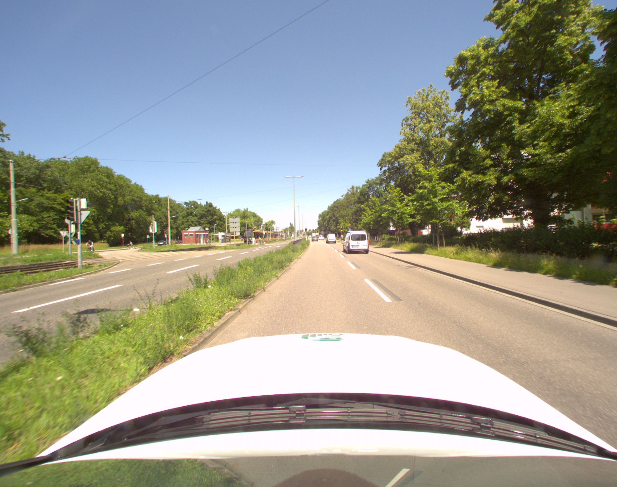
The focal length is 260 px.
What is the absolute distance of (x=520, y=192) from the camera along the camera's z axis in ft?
54.6

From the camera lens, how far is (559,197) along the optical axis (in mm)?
15762

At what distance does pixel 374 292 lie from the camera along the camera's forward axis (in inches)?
267

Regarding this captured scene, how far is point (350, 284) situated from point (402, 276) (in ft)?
8.58

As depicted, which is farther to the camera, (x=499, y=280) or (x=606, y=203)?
(x=606, y=203)

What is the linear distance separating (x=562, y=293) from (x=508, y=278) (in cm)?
191

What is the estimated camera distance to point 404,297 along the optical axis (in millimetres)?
6180

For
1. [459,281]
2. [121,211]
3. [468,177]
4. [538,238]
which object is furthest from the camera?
[121,211]

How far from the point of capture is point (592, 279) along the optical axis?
6.64m

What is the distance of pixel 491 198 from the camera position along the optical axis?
16.1 meters

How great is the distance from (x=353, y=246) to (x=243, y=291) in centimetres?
1500

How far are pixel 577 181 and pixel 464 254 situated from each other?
850cm

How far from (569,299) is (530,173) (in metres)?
11.2

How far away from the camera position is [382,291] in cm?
696

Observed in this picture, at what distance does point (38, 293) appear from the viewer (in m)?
8.73

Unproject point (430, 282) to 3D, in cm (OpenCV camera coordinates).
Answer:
(386, 121, 799)

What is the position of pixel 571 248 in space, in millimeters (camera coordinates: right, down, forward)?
(11865, 216, 11158)

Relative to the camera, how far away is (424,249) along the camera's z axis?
17779 mm

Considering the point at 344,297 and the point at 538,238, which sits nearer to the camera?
the point at 344,297

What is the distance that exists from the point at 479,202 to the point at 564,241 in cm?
602

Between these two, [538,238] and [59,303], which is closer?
[59,303]

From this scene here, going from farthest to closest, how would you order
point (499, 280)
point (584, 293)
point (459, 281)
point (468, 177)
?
point (468, 177) > point (459, 281) > point (499, 280) > point (584, 293)

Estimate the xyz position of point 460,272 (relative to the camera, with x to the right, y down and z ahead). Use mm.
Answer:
(5554, 1048, 9213)
